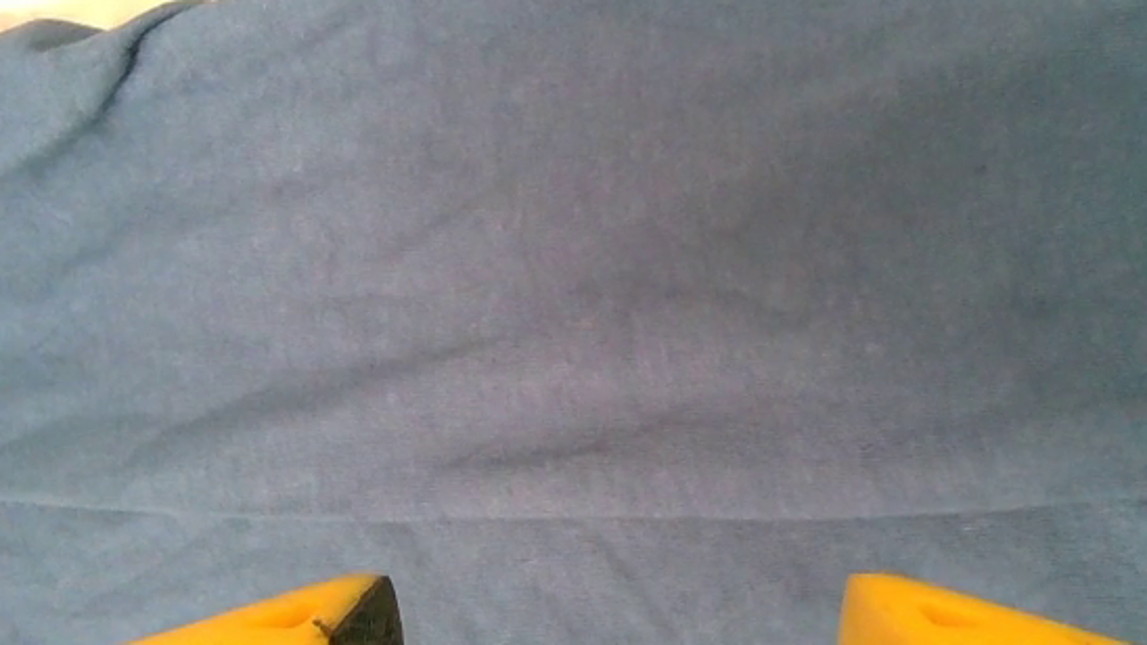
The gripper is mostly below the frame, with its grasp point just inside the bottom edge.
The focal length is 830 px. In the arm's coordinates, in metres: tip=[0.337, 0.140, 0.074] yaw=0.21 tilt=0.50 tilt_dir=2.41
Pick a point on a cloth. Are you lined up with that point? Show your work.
Cloth: at (616, 281)
Going straight down, the gripper lands at: (719, 477)
Gap right in the picture ≈ -0.020 m
Gap up in the picture ≈ 0.036 m
Picture right, in the arm's axes = (cos(yaw), sin(yaw)) = (cos(0.21), sin(0.21)) = (0.978, 0.208)
Picture up, in the arm's axes = (-sin(yaw), cos(yaw)) = (-0.208, 0.978)
Move = gap right × picture right + gap up × picture up = -0.020 × (0.978, 0.208) + 0.036 × (-0.208, 0.978) = (-0.027, 0.031) m
Target = tip + move = (0.337, 0.140) + (-0.027, 0.031) = (0.310, 0.171) m
Length of the move = √((-0.027)² + 0.031²) = 0.041 m
Lined up (within 0.02 m)? 0.041 ≥ 0.02, so no
